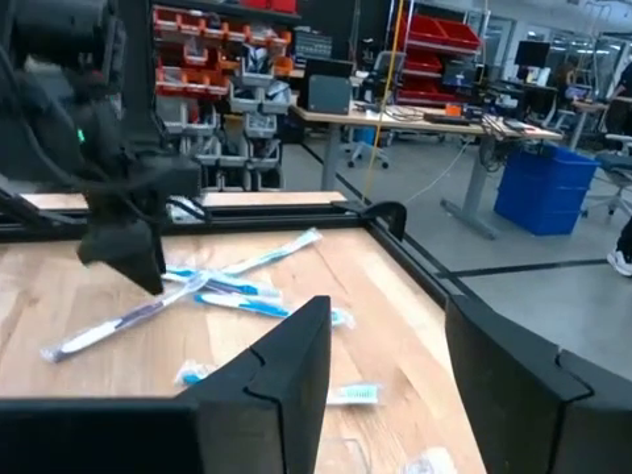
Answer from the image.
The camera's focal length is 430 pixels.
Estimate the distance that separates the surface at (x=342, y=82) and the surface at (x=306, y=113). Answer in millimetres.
Approximately 270 millimetres.
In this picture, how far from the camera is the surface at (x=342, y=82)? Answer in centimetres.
Approximately 225.7 centimetres.
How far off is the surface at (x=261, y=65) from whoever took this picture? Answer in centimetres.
Approximately 210.1 centimetres.
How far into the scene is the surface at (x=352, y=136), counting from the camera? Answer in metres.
Approximately 3.917 metres.
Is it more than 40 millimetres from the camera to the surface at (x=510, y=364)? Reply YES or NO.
YES.
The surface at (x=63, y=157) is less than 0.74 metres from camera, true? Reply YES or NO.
YES.
